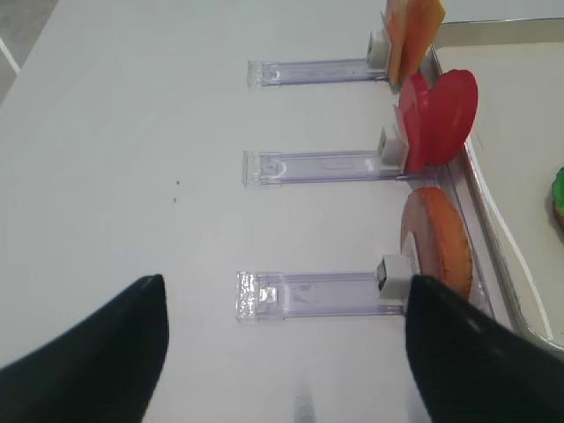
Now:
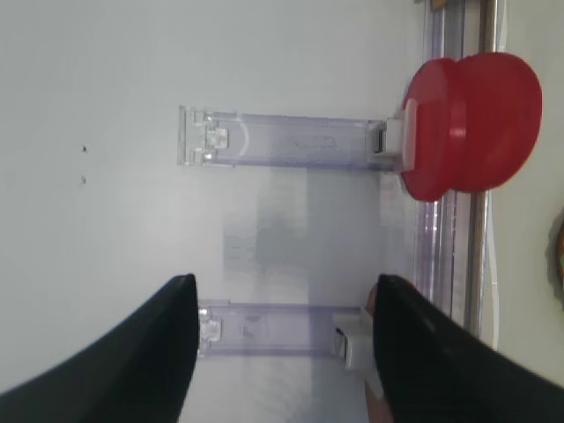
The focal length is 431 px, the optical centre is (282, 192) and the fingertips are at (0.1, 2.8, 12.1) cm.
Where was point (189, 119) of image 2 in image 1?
[250, 158]
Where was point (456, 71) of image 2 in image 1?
[421, 81]
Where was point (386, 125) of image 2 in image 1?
[384, 128]
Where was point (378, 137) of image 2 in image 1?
[382, 144]
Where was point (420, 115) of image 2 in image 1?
[406, 120]
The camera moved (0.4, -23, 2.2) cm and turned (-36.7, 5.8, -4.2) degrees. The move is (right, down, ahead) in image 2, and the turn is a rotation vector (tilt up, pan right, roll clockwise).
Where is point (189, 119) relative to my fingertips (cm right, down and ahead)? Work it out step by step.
Same point in image 1: (250, 158)
Lens distortion: small
With the camera's turn undone = (250, 158) rotated by (36.7, -5.8, 4.2) degrees = (202, -195)
Parallax in y = -195 − 119 = -314 px
Pixels from centre = -195 − 192 = -387 px
Depth = (focal length × move down − pixels from centre × move ahead) / parallax = (431 × (-23) − (-387) × 2.2) / (-314) = (-9913 − (-851.4)) / (-314) = -9061.6 / (-314) = 28.9 cm
Right of the camera = (x − centre x) × depth / focal length = (189 − 282) × 28.9 / 431 = -6.2 cm
Down from the camera = (y − centre y) × depth / focal length = (119 − 192) × 28.9 / 431 = -4.9 cm
From the fingertips = (right, down, depth) − fingertips = (-6.2, -4.9, 28.9) − (0.1, 2.8, 12.1) = (-6.3, -7.7, 16.8) cm
Between the fingers? no
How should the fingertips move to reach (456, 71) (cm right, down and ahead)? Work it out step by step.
Same point in image 1: (421, 81)
Lens distortion: small
With the camera's turn undone = (421, 81) rotated by (36.7, -5.8, 4.2) degrees = (455, -309)
Parallax in y = -309 − 71 = -380 px
Pixels from centre = -309 − 192 = -501 px
Depth = (focal length × move down − pixels from centre × move ahead) / parallax = (431 × (-23) − (-501) × 2.2) / (-380) = (-9913 − (-1102.2)) / (-380) = -8810.8 / (-380) = 23.2 cm
Right of the camera ≈ 9.2 cm
Down from the camera ≈ -6.4 cm
From the fingertips = (right, down, depth) − fingertips = (9.2, -6.4, 23.2) − (0.1, 2.8, 12.1) = (9.1, -9.2, 11.1) cm
Between the fingers? no
